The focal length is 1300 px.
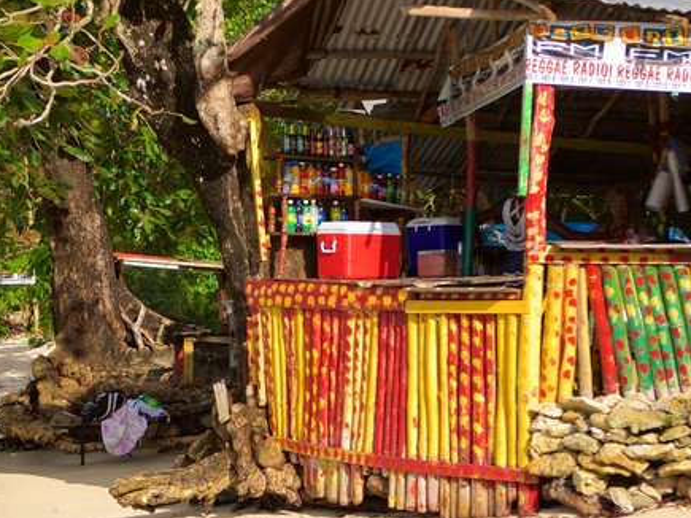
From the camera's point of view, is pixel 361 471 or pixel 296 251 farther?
pixel 296 251

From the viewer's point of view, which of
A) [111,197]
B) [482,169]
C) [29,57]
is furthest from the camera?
[111,197]

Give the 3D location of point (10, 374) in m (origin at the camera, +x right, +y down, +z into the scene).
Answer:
(-5.66, 1.95, 21.45)

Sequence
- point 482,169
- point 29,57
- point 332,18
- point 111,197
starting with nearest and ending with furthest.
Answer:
point 29,57
point 332,18
point 482,169
point 111,197

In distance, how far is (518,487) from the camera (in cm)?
797

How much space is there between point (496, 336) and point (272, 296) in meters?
1.79

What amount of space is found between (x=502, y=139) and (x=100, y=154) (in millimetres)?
4006

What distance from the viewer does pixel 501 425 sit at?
314 inches

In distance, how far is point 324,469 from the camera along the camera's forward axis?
8674 mm

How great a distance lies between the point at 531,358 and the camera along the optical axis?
25.9ft

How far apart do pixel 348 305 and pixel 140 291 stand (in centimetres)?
1508

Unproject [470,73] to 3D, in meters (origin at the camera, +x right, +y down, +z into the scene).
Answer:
(0.87, -1.29, 9.24)

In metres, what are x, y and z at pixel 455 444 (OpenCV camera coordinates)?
(0.67, 1.14, 8.13)

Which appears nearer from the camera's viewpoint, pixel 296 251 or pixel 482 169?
pixel 296 251

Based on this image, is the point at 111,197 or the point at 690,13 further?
the point at 111,197

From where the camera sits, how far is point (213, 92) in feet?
29.1

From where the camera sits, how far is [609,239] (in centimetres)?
1068

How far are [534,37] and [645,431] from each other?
7.95 ft

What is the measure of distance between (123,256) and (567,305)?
384 inches

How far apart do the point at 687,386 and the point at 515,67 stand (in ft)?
7.30

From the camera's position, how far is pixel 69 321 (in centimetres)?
1424

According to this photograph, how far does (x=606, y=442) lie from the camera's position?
7.78 meters

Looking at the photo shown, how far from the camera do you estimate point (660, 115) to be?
1048 centimetres
